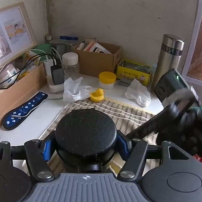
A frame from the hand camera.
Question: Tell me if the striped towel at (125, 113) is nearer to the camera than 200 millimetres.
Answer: Nope

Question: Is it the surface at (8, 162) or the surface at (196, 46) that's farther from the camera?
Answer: The surface at (196, 46).

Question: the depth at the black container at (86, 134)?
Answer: Approximately 112 millimetres.

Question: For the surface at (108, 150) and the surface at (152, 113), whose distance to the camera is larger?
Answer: My answer is the surface at (152, 113).

